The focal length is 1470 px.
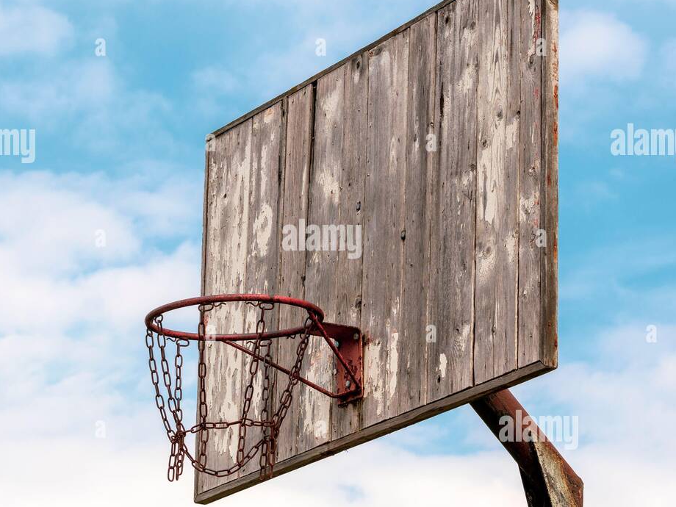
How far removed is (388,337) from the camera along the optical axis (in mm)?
6725

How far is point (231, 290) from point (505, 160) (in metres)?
2.11

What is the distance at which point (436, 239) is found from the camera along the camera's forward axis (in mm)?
6596

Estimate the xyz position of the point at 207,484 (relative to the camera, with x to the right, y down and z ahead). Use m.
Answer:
(-0.68, 1.21, 7.69)

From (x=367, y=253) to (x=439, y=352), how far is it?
78 centimetres

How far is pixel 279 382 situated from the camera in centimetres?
730

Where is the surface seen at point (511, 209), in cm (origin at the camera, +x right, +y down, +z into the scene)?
(73, -18, 620)

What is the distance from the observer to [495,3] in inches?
260

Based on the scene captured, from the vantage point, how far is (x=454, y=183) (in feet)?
21.6

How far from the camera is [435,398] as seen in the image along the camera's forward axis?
637 centimetres

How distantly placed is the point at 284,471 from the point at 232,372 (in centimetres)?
69

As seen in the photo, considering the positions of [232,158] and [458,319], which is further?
[232,158]

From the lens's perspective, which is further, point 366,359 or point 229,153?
point 229,153

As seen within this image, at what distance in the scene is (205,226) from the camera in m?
8.21

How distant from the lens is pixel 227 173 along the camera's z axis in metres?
8.13

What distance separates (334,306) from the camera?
7072 millimetres

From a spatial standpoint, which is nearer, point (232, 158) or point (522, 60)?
point (522, 60)

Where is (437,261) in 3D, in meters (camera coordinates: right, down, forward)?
(0.44, 0.04, 6.56)

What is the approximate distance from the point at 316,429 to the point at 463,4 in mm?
2111

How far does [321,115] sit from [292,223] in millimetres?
571

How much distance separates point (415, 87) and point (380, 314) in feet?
3.58
